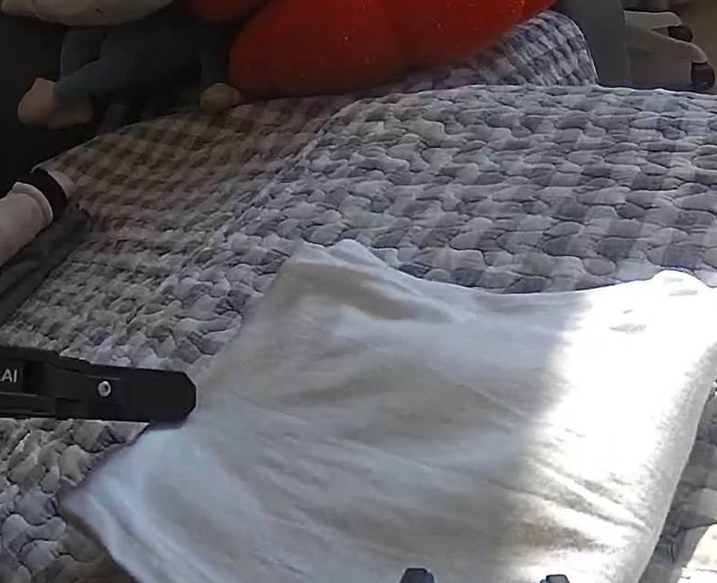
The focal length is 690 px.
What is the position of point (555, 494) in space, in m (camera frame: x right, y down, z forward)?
(0.052, 0.054, 0.173)

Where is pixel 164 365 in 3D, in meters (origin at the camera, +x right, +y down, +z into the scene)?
(-0.100, 0.035, 0.343)

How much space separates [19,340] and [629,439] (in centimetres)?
45.8

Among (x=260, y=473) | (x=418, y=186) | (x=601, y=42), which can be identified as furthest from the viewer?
(x=601, y=42)

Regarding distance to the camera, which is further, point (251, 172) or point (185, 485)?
point (251, 172)

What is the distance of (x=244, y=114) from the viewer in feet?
2.149

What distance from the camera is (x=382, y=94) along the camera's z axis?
1.970ft

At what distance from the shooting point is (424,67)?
614 mm

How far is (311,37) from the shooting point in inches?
23.11

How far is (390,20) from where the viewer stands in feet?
1.848

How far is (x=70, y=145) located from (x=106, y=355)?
0.551m

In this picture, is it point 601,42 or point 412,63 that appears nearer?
point 412,63

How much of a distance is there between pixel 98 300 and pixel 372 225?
0.704ft

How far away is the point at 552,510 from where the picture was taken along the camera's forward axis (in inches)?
6.67

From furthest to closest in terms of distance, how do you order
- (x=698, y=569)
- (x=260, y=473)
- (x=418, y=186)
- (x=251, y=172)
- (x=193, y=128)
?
(x=193, y=128) → (x=251, y=172) → (x=418, y=186) → (x=260, y=473) → (x=698, y=569)

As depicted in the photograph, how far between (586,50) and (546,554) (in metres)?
0.720

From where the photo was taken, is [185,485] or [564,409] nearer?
[564,409]

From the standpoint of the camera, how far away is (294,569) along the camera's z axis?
18.7 cm

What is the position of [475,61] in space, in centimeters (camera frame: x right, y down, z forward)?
(10.5, -22.6, 63.7)

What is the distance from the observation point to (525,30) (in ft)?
2.285

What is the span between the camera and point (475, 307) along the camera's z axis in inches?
10.34

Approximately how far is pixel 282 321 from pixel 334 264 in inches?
1.26

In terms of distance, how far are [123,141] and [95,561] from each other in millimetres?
566
